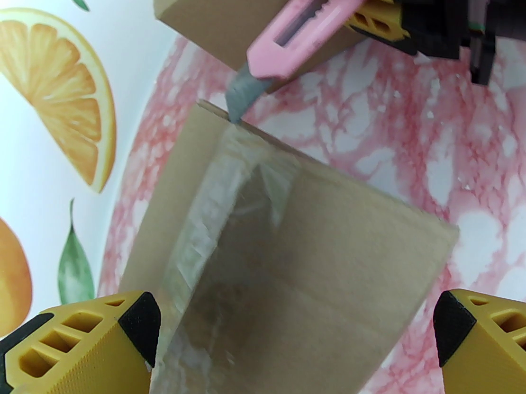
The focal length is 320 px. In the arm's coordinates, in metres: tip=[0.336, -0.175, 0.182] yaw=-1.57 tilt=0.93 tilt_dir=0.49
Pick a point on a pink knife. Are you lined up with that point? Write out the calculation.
Pink knife: pixel (304, 30)
Where the gripper would land, going straight down: (396, 271)
Gap right in the picture ≈ 0.008 m, ignoring height (the point only appears left of the landing spot because of the viewpoint)
Gap up in the picture ≈ 0.104 m
Picture right, in the arm's axes = (cos(yaw), sin(yaw)) = (cos(-1.57), sin(-1.57)) = (0.001, -1.000)
Picture up, in the arm's axes = (-sin(yaw), cos(yaw)) = (1.000, 0.001)
Move = gap right × picture right + gap up × picture up = 0.008 × (0.001, -1.000) + 0.104 × (1.000, 0.001) = (0.104, -0.008) m
Goal = tip + move = (0.336, -0.175) + (0.104, -0.008) = (0.440, -0.183) m
Distance to move = √(0.104² + (-0.008)²) = 0.104 m
Lined up (within 0.02 m)? 0.104 ≥ 0.02, so no
